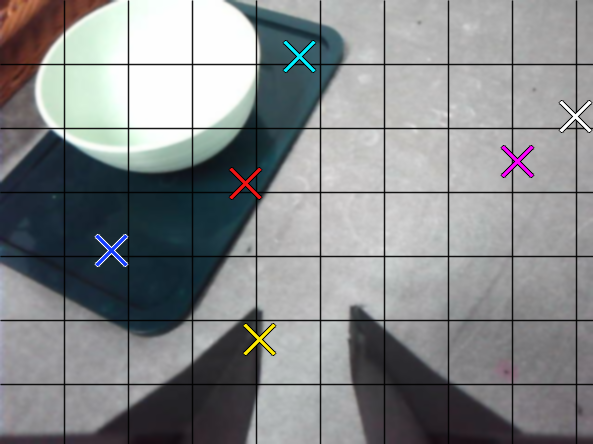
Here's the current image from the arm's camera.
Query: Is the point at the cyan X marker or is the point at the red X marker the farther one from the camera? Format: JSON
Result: {"value": "point at the cyan X marker"}
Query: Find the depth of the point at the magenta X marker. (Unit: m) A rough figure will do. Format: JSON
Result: {"value_m": 0.28}
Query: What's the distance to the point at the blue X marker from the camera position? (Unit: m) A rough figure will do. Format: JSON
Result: {"value_m": 0.26}
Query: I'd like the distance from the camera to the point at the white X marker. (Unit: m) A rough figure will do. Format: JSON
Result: {"value_m": 0.30}
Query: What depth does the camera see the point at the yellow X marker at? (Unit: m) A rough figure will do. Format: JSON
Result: {"value_m": 0.11}
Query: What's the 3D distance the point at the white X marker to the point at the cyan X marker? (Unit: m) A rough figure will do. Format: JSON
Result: {"value_m": 0.21}
